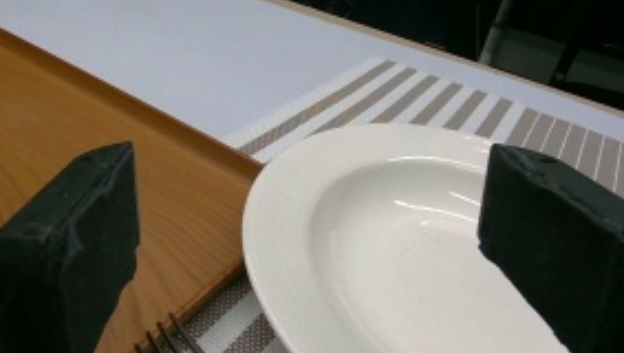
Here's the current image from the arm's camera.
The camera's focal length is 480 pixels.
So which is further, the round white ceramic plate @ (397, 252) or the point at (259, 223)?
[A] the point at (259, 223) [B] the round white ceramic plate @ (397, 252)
B
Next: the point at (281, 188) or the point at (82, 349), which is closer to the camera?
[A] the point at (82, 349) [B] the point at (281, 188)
A
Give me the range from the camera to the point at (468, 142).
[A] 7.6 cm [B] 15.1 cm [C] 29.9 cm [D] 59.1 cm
C
